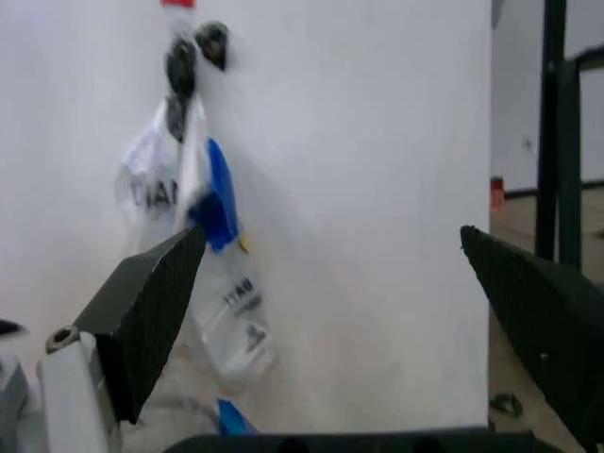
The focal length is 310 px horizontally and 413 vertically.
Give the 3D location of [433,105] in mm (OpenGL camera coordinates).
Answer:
(229, 152, -513)

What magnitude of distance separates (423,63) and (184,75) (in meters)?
0.389

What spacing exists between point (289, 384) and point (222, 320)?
17.2 centimetres

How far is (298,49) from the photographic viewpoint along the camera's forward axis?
1.674 feet

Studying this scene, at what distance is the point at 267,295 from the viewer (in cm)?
56.6

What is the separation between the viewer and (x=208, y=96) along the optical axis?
1.730ft

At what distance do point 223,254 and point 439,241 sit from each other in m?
0.380

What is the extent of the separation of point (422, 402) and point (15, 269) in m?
0.806

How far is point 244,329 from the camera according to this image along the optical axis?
1.758ft

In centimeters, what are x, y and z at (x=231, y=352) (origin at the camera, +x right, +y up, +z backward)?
(-11.2, -16.1, -51.7)

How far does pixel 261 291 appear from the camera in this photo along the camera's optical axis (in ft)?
1.846

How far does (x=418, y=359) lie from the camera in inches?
22.47

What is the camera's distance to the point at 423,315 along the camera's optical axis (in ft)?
1.836

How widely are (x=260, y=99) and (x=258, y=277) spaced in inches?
9.21

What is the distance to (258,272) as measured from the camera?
55.5 cm

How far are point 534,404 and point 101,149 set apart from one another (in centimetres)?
97.2

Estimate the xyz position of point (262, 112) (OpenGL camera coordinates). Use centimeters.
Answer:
(-6.0, 14.6, -52.6)

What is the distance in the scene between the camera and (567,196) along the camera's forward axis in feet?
2.531
